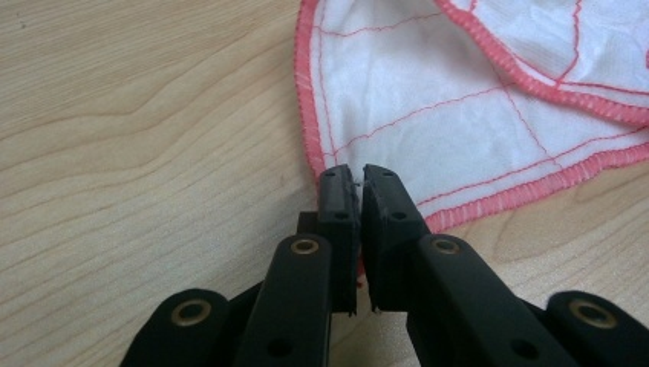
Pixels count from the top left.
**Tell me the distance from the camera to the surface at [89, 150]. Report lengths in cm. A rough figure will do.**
Approximately 12 cm

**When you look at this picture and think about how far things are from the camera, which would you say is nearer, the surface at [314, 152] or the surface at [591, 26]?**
The surface at [314, 152]

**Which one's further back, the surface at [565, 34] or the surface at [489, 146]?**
The surface at [565, 34]

